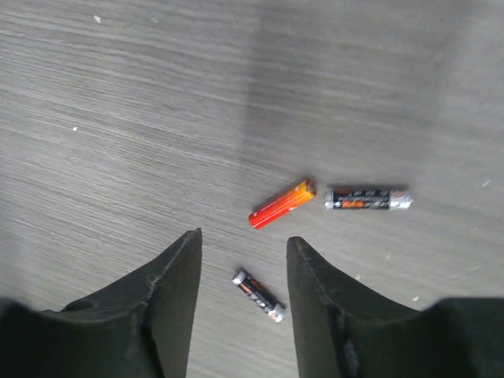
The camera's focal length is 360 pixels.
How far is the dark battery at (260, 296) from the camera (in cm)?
24.6
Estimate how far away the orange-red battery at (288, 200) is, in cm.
20.9
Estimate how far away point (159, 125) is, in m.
0.216
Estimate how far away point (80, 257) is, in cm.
29.5
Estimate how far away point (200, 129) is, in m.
0.208
